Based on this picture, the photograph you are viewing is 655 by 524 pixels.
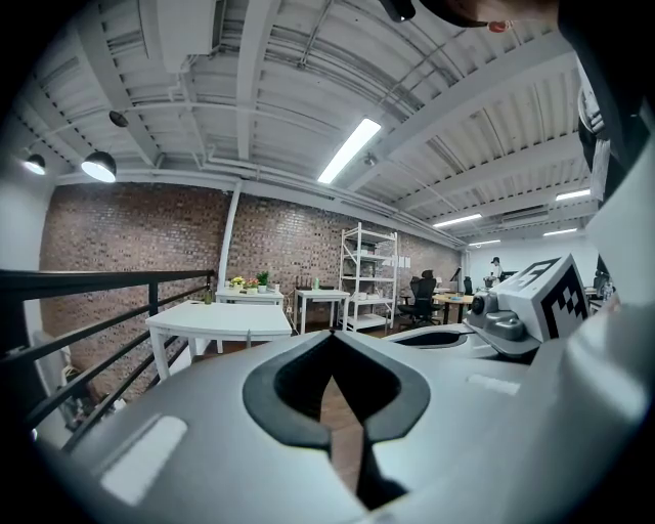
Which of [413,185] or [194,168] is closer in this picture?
[194,168]

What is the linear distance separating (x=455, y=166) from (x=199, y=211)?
418.8cm

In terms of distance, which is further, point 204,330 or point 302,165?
point 302,165

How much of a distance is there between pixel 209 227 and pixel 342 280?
2.499 meters

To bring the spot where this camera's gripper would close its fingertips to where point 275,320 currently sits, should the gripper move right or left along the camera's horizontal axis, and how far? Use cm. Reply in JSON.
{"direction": "left", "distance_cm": 32.4}

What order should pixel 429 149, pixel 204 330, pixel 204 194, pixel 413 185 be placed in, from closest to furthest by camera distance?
pixel 204 330, pixel 429 149, pixel 204 194, pixel 413 185

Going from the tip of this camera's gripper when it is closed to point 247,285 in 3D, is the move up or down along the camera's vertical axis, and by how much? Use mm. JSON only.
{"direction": "down", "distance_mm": 269}

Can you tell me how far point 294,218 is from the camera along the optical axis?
2682mm

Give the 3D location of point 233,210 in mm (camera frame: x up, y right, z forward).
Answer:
(750, -1511, 2188)

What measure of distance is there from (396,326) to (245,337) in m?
2.867

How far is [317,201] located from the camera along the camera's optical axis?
285.1 cm

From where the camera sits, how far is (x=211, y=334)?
0.601 meters

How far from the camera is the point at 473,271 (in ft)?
13.508

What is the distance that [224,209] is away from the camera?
7.286 ft

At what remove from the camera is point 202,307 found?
859mm

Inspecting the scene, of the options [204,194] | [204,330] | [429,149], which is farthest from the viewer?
[204,194]

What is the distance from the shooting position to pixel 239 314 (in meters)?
0.868

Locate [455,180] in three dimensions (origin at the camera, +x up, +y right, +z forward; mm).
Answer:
(1288, 2127, 2007)

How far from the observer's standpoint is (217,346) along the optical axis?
4.774ft

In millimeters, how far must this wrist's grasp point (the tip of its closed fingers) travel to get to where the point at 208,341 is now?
2279

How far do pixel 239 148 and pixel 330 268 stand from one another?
2424 mm

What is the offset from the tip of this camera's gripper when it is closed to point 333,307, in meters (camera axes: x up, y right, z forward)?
(-0.867, 0.070, 2.643)

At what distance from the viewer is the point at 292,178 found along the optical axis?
2305 mm

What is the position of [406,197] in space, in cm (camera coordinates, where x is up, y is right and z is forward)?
(128.5, 165.4, 297.0)

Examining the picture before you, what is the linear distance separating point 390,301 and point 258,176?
3.102 metres

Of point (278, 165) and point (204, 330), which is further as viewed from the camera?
point (278, 165)

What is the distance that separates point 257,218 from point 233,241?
0.538m
